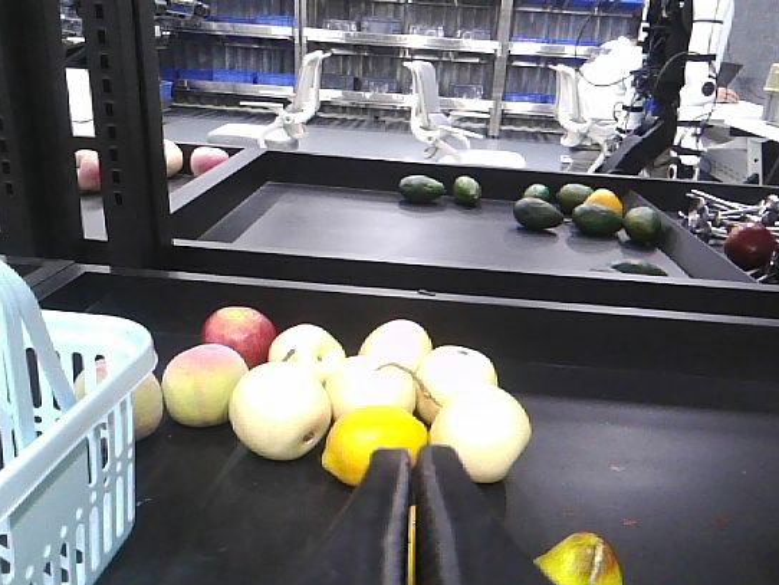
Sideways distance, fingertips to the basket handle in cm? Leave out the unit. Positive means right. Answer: -18.2
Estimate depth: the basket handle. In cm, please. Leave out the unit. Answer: 33.4
